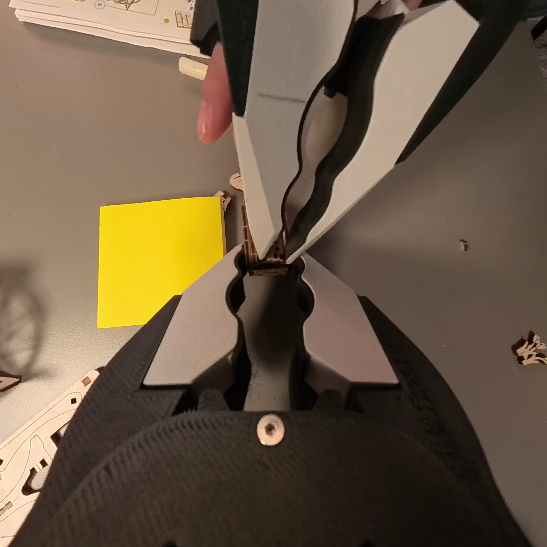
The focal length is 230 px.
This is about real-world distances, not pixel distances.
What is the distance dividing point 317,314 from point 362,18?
10.3cm

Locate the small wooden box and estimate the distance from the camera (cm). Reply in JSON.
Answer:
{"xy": [267, 267], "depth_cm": 12.8}

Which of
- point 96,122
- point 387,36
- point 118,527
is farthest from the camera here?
point 96,122

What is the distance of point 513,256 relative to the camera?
0.160 metres

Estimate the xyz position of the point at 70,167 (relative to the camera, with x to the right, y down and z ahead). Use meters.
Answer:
(-0.139, -0.073, 0.157)

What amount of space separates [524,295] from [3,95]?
38.9 centimetres

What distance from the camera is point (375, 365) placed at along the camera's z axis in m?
0.068

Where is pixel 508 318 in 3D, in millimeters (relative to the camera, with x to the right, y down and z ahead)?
(157, 30, 154)

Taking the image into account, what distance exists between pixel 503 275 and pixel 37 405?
30.7 cm

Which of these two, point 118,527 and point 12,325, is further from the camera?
point 12,325

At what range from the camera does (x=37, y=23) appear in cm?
16.8

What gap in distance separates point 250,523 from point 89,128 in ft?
0.746

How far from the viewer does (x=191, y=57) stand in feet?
0.572

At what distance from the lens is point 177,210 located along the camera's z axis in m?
0.147

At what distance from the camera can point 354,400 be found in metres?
0.063

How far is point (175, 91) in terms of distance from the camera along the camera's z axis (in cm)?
16.9

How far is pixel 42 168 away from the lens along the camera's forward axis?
0.512ft

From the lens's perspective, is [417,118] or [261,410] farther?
[261,410]
